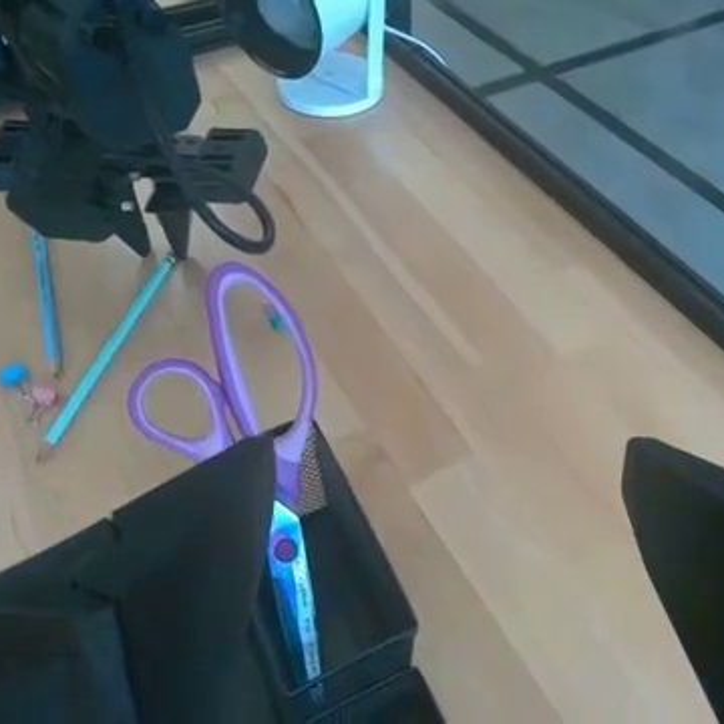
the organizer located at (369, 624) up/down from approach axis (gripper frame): 5.5 inches down
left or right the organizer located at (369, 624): left
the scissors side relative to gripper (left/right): left
